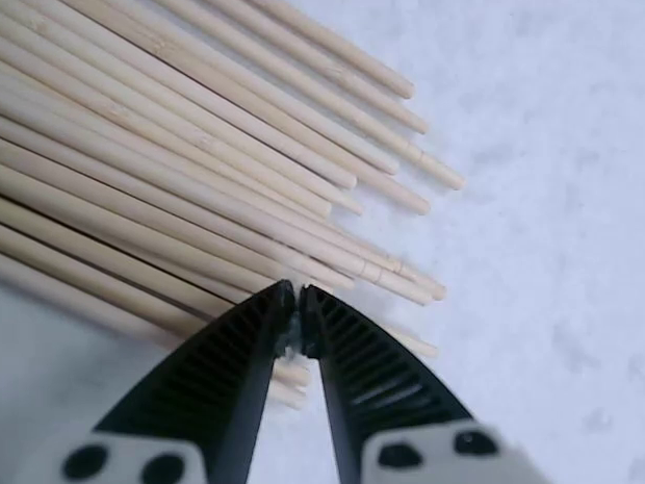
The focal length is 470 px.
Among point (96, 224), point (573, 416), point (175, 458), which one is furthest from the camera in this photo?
point (573, 416)

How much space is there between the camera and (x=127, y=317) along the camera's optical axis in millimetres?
135

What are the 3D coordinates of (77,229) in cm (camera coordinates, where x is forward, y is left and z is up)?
(13.6, 7.0, 0.4)

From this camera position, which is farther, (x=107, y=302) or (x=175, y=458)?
(x=107, y=302)

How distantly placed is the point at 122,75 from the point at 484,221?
0.140 metres

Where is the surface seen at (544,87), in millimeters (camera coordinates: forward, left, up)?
(199, -94, 65)

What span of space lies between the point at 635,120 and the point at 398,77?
0.409 feet

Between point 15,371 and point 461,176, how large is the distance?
0.159m

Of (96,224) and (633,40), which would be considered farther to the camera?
(633,40)

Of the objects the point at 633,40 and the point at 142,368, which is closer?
the point at 142,368

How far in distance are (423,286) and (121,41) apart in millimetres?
128

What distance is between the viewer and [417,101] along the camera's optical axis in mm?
178

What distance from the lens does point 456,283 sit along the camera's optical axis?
182mm

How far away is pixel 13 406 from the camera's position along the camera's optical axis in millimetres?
127

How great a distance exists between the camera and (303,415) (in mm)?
155

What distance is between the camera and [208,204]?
14.6 cm

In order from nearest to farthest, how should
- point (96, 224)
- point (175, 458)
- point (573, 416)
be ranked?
point (175, 458) → point (96, 224) → point (573, 416)

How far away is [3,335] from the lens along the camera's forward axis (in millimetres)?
128

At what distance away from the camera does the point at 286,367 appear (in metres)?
0.147

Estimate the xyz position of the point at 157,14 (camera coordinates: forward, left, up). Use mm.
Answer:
(151, 53, 73)

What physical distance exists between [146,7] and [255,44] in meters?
0.035

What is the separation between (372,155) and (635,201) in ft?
0.435

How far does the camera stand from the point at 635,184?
0.213m
